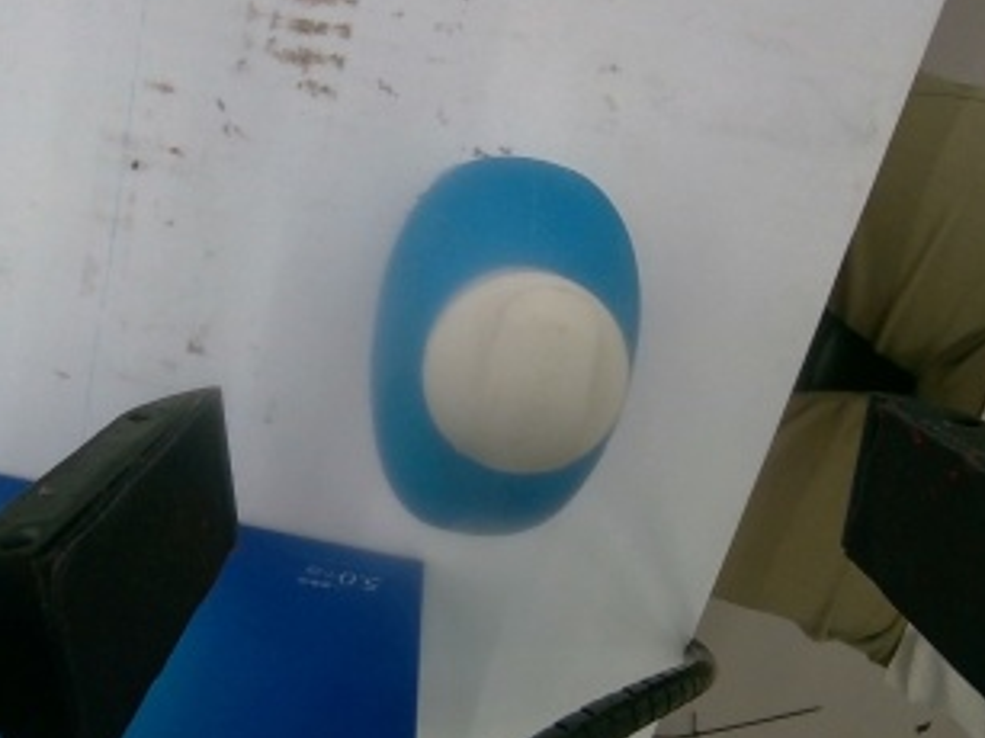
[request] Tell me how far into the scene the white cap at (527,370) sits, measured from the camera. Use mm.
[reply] It's roughly 99mm from the lens.
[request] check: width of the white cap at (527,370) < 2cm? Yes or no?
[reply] no
